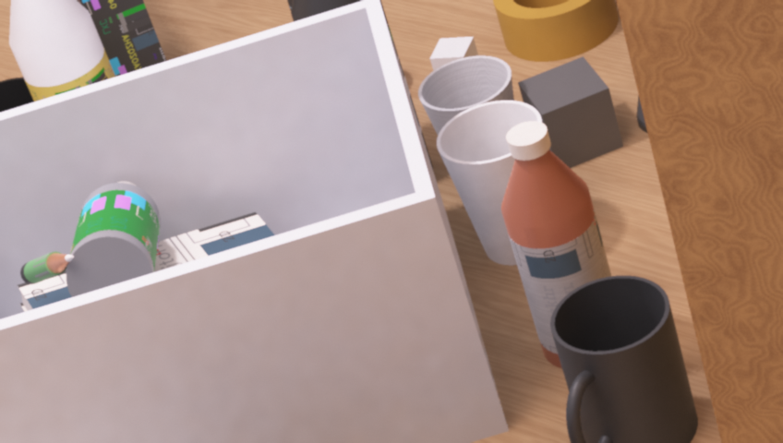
Depth-wise, of pixel <591, 53> and the marker located at <44, 268>, the nearer is the marker located at <44, 268>.
The block located at <574, 111> appears at a camera distance of 1.8m.
The camera's distance to the bottle located at <114, 238> comes out to 1.6m.
The actual distance between the marker located at <44, 268> and the block located at <574, 111> is close to 0.5m.
Pixel <188, 161> lies at roughly 1.7m from the camera.
The distance between the lens and pixel <73, 421> is 1.5m.
In this image, the depth of pixel <319, 318> is roughly 1.5m.
